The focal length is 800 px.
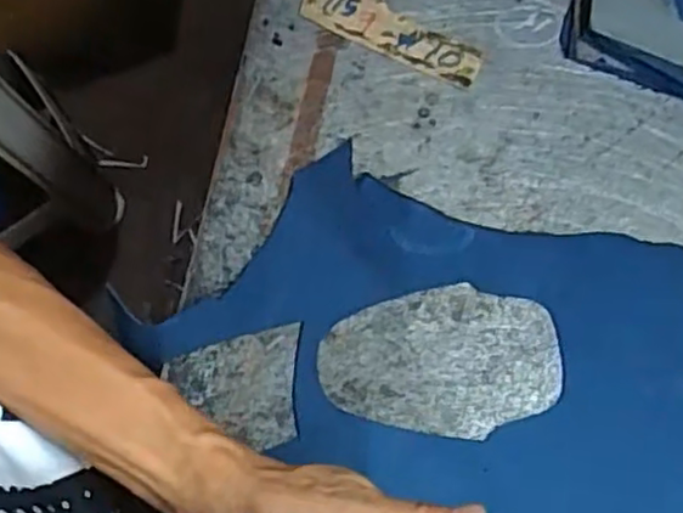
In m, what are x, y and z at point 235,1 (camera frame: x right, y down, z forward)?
(-0.220, -0.518, 1.671)

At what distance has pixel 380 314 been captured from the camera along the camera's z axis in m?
0.498

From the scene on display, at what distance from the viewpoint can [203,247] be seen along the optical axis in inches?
19.87

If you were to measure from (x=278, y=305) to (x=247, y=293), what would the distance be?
0.069 feet

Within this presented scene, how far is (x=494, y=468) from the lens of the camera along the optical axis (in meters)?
0.470

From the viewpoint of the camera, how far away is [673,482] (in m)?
0.473

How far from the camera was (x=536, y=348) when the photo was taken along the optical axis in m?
0.496

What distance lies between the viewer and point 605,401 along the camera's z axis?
19.23 inches

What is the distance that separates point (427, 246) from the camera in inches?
20.11

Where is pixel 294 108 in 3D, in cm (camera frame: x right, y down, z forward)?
(-3.1, -9.7, 53.7)

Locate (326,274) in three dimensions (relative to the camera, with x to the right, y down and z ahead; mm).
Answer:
(-10, 12, 504)

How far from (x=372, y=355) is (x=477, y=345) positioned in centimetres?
6.5

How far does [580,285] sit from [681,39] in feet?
0.599

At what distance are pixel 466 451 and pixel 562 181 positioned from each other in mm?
187

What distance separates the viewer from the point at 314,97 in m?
0.543

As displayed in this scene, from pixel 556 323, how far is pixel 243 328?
19.4 cm

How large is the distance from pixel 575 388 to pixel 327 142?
222 mm

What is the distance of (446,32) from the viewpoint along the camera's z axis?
0.562 m
